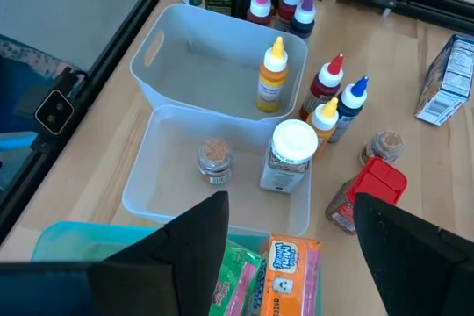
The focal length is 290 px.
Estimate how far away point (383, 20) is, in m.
0.552
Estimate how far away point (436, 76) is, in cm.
42.6
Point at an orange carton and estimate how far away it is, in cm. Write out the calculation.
Position in the image: (292, 253)
Opposite edges: (266, 275), (317, 275)
Size in pixels = 317 - 266 = 51 px
Actual size ≈ 3.7 cm
Depth = focal length * actual size / size in pixels = 290 * 3.7 / 51 = 21.0 cm
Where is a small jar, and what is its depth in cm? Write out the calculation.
Position in the image: (214, 150)
Opposite edges: (198, 161), (232, 161)
Size in pixels = 232 - 198 = 34 px
Actual size ≈ 3.7 cm
Depth = focal length * actual size / size in pixels = 290 * 3.7 / 34 = 31.6 cm
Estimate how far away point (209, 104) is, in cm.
40.7
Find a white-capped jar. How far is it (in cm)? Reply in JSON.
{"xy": [292, 147], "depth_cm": 27.2}
